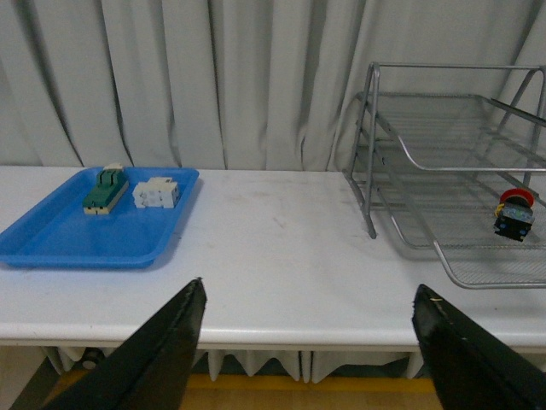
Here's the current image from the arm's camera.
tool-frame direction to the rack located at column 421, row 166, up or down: down
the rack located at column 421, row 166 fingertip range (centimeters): 41.0
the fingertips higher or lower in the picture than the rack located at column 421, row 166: lower
